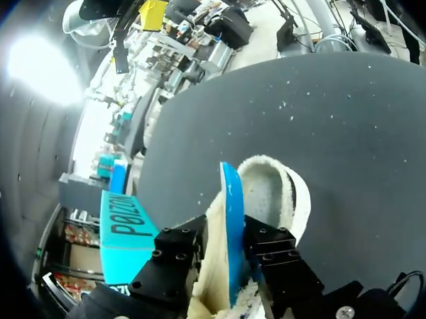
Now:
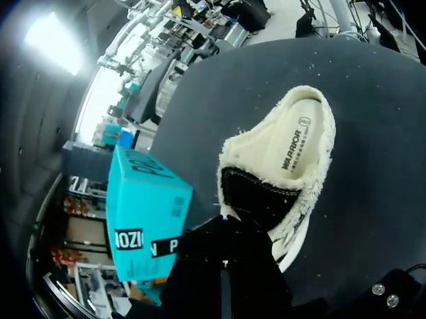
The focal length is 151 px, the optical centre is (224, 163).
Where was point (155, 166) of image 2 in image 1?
[136, 218]
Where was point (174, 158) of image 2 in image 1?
[153, 208]
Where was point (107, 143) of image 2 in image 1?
[102, 175]
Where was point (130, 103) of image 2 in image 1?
[122, 133]
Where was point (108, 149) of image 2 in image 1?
[104, 181]
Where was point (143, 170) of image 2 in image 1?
[121, 228]
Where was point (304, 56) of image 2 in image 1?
[274, 88]
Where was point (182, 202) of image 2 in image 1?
hidden
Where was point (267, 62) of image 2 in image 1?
[231, 101]
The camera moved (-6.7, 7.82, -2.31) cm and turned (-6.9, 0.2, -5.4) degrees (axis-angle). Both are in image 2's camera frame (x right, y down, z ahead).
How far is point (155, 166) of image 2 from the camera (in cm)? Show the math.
Match in image 1: (136, 218)
Lens distortion: too large to triangulate
Depth by eye ~ 38.0 cm
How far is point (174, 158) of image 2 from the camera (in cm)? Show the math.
Match in image 1: (153, 208)
Lens distortion: too large to triangulate
Depth by eye ~ 41.5 cm
